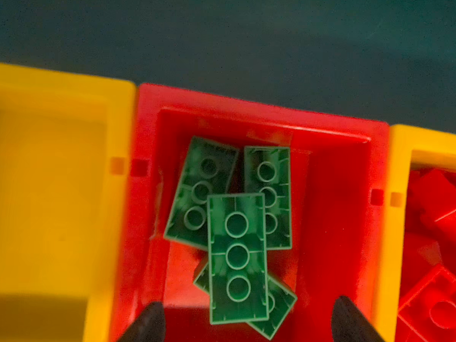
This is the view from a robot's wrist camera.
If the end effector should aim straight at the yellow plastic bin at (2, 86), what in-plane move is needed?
10.0cm to the left, then 6.6cm up

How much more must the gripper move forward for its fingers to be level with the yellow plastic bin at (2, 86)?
4.9cm

